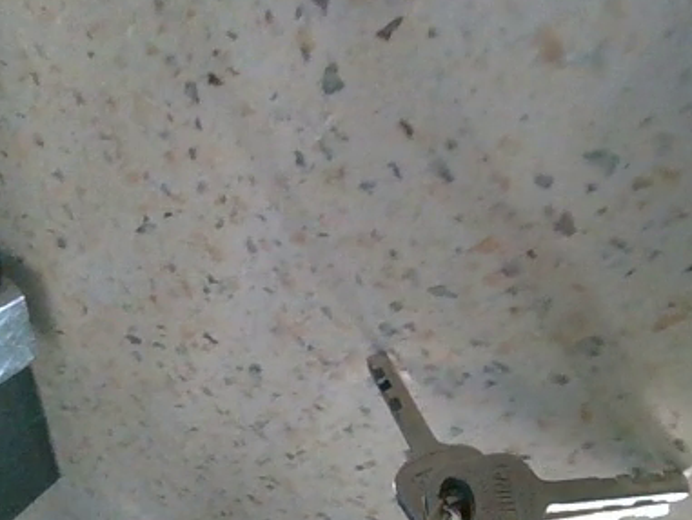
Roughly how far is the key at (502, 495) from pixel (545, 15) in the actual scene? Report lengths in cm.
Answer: 6.0 cm
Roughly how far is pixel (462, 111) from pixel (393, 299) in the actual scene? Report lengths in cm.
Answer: 3.5 cm
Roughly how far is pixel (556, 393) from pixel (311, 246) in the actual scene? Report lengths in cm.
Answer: 4.4 cm
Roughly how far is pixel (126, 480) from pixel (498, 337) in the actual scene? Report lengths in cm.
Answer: 17.3 cm
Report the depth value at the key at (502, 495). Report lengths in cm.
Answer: 9.3 cm
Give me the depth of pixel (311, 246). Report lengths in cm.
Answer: 11.4 cm
